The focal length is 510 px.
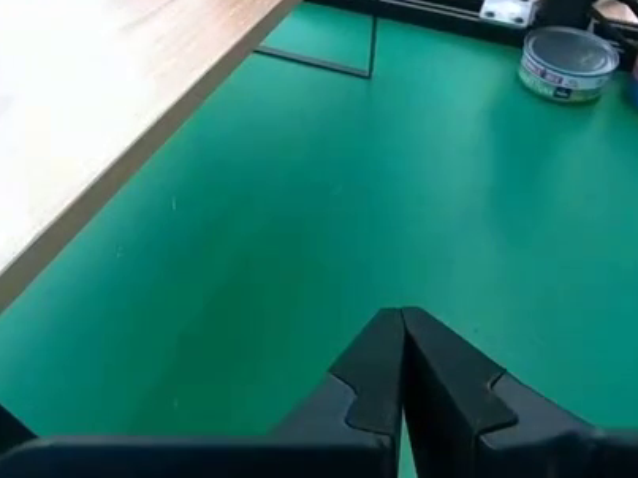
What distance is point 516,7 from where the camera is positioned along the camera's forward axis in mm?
545

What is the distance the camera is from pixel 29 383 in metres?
0.29

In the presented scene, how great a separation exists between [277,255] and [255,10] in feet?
0.50

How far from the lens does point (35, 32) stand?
0.25 meters

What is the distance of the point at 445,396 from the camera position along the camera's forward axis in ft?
0.22

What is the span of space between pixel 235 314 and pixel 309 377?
0.207ft

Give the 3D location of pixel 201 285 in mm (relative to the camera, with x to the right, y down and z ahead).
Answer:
(-74, 30, 334)

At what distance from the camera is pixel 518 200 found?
38.2cm

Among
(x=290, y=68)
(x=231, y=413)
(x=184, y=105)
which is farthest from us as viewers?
(x=290, y=68)

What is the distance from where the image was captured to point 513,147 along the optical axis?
42.2 cm

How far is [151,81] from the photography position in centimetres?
22.2

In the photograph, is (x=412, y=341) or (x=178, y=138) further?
(x=178, y=138)

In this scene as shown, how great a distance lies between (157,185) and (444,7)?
0.37m

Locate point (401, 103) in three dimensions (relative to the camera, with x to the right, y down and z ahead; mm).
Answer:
(76, -123, 464)

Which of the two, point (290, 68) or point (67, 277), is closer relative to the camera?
point (67, 277)

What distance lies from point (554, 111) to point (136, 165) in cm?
39.5

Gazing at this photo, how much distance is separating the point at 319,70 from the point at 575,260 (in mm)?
298

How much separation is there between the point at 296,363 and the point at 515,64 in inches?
15.38

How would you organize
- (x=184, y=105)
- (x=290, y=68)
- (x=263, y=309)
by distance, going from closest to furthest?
(x=184, y=105) → (x=263, y=309) → (x=290, y=68)

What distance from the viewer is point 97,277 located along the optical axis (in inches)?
13.42

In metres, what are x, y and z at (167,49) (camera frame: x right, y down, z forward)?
(-0.068, -0.086, 0.239)

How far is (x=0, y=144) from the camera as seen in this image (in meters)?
0.19

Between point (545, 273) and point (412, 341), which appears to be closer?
point (412, 341)
